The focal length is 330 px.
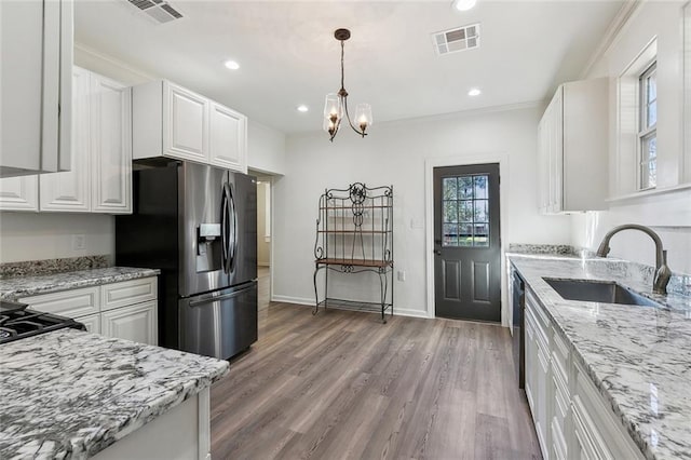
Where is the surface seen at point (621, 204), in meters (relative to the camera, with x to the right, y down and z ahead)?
(2.05, -0.19, 2.42)

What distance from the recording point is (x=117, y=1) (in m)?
2.14

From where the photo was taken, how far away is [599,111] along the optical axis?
101 inches

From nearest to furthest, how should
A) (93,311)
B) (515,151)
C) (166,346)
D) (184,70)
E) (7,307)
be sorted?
(7,307) → (93,311) → (166,346) → (184,70) → (515,151)

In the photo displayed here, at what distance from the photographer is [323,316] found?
4.48 m

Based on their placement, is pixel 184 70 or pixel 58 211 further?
pixel 184 70

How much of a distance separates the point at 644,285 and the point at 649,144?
39.3 inches

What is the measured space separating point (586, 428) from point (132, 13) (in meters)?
3.30

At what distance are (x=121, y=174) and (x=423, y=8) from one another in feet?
8.66

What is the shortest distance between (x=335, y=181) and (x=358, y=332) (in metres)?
2.26

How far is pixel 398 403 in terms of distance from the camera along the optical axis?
7.64 ft

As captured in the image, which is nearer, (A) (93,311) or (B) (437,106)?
(A) (93,311)

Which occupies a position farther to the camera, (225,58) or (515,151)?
(515,151)

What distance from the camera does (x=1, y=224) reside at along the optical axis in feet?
7.43

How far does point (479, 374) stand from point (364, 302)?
2.18m

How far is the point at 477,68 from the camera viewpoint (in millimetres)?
3051

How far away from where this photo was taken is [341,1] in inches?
83.6

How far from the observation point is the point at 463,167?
13.9ft

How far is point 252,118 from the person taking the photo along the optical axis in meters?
4.50

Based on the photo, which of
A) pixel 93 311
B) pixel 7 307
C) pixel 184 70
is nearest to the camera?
pixel 7 307

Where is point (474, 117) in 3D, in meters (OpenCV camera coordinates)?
(1.66, -1.45, 4.18)

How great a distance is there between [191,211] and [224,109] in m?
1.21

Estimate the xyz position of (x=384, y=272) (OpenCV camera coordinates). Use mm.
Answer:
(541, 585, 4465)
